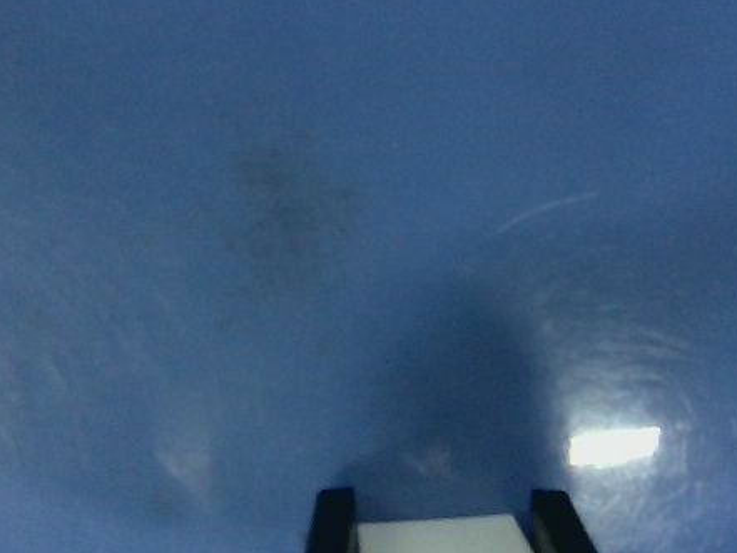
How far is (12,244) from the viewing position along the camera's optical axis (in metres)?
0.152

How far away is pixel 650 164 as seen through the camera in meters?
0.157

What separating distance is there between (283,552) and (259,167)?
0.079 meters

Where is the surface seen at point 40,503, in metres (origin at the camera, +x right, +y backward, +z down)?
(-0.066, -0.159, 0.045)

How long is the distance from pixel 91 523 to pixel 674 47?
0.152 meters

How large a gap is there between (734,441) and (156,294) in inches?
4.93

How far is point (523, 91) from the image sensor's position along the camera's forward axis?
0.153 meters

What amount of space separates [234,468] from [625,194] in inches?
3.84

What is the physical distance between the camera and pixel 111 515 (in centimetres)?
16.0

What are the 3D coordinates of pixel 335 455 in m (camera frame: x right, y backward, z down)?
(-0.007, -0.161, 0.037)

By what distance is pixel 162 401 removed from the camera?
15.7cm

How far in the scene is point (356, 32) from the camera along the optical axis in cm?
15.1

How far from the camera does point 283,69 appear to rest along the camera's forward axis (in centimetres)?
15.1

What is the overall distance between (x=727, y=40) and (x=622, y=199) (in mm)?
38

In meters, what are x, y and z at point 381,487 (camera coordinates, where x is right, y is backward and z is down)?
(0.003, -0.162, 0.044)

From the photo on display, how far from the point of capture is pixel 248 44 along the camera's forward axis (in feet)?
0.491

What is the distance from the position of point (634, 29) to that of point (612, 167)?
28 millimetres

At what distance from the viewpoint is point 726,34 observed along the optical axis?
15.4 centimetres
